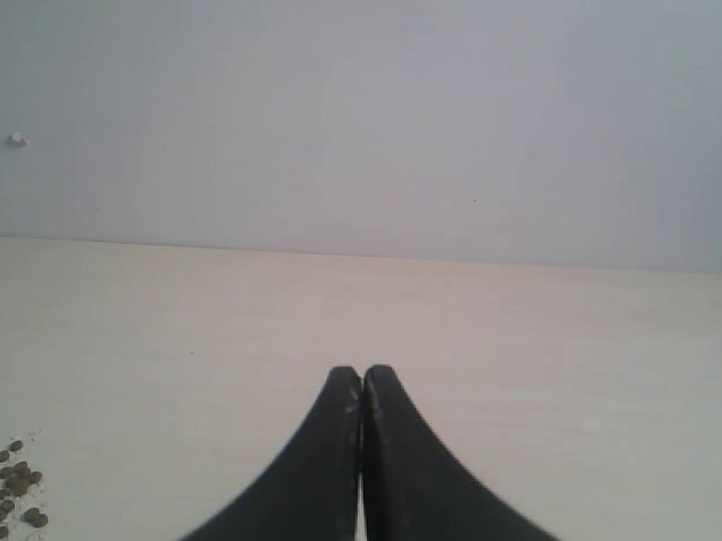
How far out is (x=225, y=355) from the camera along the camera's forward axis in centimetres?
50.5

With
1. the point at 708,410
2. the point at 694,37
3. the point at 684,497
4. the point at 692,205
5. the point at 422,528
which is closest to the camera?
the point at 422,528

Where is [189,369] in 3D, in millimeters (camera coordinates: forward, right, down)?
(486, -146, 84)

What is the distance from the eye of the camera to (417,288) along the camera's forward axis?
25.14 inches

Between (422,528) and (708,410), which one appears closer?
(422,528)

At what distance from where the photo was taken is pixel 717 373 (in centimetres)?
51.7

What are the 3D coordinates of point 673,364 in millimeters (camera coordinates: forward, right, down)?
(528, 285, 86)

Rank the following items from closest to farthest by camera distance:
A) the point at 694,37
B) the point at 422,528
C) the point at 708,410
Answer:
the point at 422,528
the point at 708,410
the point at 694,37

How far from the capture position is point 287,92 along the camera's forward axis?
626mm

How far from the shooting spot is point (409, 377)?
1.606 feet

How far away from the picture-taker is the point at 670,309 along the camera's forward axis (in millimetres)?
623

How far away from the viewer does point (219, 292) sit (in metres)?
0.607

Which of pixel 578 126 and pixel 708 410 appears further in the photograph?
pixel 578 126

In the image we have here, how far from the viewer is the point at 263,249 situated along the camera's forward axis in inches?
28.29

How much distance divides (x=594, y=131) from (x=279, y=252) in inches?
15.42

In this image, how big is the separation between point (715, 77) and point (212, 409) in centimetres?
59.3

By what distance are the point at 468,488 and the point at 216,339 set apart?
477 millimetres

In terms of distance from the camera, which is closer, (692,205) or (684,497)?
(684,497)

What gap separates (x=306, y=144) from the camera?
0.653 metres

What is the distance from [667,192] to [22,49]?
741 millimetres

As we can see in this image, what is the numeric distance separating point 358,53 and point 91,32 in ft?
0.948

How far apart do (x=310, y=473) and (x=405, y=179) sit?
0.607 m

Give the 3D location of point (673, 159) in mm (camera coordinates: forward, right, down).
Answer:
(635, 348, -125)
